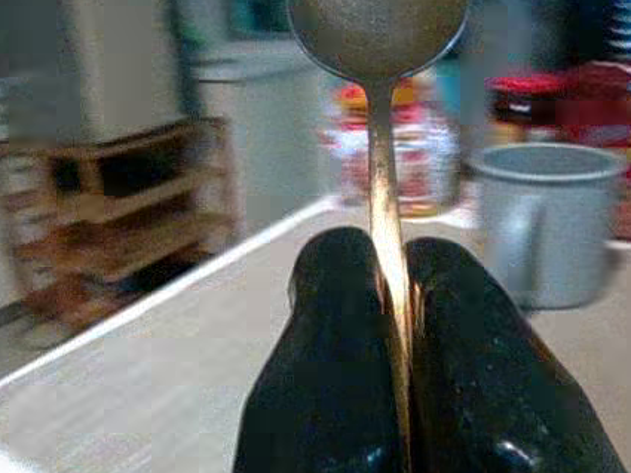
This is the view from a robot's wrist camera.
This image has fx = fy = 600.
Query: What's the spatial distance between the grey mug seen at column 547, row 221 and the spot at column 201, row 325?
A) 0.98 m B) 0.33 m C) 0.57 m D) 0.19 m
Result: D
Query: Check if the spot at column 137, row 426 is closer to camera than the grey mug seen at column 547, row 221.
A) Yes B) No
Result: A
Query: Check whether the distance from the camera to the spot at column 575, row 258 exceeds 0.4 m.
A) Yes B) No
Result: B
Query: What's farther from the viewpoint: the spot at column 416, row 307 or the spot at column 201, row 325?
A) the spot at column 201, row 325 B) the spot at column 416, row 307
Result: A
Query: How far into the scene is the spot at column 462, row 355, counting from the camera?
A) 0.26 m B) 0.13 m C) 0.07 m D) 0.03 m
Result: C
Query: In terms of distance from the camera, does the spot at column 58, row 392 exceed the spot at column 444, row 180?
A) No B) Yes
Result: A
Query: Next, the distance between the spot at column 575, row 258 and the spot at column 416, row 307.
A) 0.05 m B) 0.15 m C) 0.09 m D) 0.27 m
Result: D
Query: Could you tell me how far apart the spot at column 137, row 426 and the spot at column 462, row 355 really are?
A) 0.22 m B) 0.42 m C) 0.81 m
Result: A
